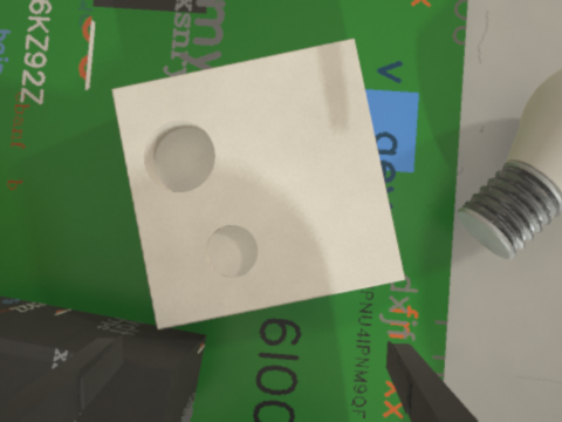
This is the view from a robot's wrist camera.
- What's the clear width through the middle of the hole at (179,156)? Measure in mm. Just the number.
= 27
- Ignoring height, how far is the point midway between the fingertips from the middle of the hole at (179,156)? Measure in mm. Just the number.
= 69
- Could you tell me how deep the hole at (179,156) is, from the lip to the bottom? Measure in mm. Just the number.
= 11
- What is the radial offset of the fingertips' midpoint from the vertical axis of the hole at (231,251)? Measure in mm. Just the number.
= 29
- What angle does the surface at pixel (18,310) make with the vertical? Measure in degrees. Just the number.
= 0
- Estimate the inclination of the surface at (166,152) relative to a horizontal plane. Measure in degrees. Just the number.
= 0
